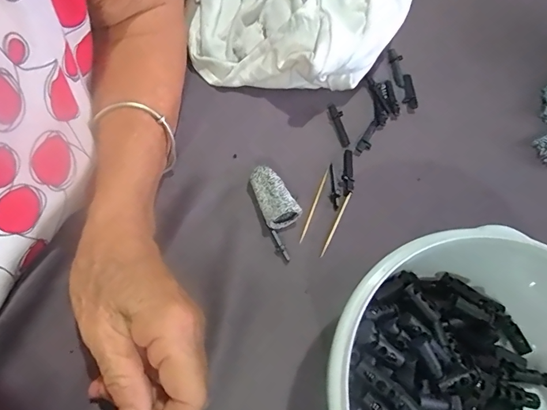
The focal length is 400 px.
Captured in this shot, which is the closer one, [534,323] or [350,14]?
[534,323]

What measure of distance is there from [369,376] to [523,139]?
0.240 m

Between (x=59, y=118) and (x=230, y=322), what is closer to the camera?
(x=59, y=118)

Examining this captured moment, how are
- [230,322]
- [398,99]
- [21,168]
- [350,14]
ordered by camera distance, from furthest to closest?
[398,99]
[350,14]
[230,322]
[21,168]

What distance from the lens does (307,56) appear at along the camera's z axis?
0.290 metres

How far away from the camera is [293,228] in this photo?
0.956 feet

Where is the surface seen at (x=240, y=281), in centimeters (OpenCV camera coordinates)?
(-2.3, 5.2, 27.1)

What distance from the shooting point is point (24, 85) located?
0.186 metres

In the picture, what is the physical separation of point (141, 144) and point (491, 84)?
30.6 cm

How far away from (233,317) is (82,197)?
124 mm

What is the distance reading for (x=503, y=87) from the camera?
359mm

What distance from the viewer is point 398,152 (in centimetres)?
32.1

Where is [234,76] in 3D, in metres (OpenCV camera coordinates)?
(-0.032, -0.104, 0.322)

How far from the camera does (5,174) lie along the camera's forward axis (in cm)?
19.4

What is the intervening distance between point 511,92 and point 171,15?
28.9cm

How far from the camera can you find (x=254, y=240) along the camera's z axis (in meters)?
0.284

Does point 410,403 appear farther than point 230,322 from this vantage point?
No

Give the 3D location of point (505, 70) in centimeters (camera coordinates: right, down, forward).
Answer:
(20.9, -12.2, 37.5)

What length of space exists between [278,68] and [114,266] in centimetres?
19.1

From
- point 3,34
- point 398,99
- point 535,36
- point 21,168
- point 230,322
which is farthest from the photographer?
point 535,36

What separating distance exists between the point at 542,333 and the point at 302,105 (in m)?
0.227

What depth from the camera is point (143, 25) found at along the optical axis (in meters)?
0.274

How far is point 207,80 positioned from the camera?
1.084 ft
